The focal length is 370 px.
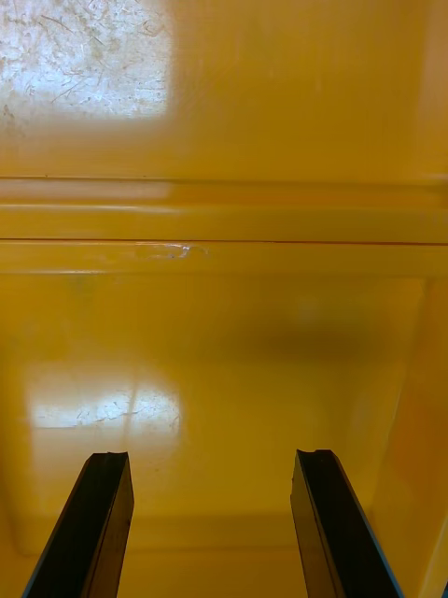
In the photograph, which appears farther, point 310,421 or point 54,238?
point 310,421

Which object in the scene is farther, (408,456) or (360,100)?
(408,456)

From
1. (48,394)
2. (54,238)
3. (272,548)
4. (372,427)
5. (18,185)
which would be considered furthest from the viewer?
(272,548)

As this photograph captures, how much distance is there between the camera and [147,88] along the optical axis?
0.191 meters

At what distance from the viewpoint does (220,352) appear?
0.247m

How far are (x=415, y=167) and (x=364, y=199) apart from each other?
62 mm

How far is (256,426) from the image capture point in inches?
10.62

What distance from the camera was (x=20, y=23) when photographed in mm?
178

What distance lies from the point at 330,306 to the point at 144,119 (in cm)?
15.8

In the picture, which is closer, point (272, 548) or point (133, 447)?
point (133, 447)

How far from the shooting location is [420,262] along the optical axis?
6.38 inches

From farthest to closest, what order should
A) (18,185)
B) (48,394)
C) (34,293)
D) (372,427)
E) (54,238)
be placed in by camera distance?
(372,427)
(48,394)
(34,293)
(18,185)
(54,238)

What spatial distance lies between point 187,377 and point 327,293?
10.9 cm

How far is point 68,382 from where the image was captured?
25.0 cm

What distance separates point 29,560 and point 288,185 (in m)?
0.364

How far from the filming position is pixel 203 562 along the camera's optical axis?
30.7cm

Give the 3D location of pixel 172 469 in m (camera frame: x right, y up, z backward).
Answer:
(-0.033, -0.138, -0.281)

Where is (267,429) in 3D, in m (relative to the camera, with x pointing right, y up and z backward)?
(0.039, -0.103, -0.271)

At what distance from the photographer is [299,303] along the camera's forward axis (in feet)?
0.777

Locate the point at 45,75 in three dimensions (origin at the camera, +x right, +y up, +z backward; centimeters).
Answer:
(-8.7, 11.0, -18.6)

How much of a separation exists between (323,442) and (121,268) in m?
0.211

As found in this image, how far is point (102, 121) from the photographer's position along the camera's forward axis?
0.640ft

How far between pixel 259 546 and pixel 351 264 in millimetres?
279
